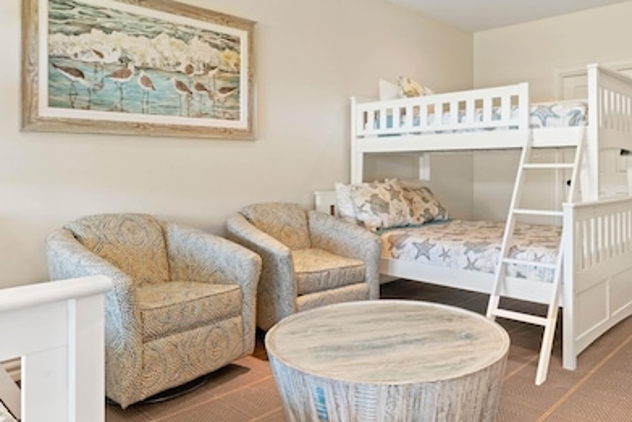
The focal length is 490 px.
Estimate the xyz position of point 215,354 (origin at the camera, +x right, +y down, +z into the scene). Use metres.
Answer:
(-0.47, 0.69, 2.50)

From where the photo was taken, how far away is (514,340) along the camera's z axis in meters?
2.99

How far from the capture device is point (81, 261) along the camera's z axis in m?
2.27

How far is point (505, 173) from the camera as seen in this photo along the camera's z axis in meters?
5.07

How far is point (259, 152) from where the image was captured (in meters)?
3.55

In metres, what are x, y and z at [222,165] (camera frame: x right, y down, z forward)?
(-0.62, -0.31, 3.35)

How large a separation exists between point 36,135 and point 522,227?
3209mm

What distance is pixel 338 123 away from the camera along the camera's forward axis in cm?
405

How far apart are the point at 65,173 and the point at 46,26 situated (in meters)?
0.76

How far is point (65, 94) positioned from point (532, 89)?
4282 mm

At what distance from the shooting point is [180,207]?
3.17 metres

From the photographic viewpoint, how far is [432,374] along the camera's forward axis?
5.03 ft

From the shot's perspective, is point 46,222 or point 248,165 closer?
point 46,222

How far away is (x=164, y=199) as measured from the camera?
10.2 ft

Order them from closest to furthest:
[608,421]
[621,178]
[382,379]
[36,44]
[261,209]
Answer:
[382,379] < [608,421] < [36,44] < [261,209] < [621,178]

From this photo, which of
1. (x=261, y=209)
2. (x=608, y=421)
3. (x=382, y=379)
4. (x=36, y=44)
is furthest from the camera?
(x=261, y=209)

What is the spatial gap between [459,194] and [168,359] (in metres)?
3.71

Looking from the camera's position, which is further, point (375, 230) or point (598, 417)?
point (375, 230)

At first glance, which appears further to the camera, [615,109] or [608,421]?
[615,109]

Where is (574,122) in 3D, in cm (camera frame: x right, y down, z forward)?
(158, -54, 285)

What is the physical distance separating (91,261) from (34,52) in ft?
3.78

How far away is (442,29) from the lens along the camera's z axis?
4.95 metres

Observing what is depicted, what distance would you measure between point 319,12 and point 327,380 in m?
3.10
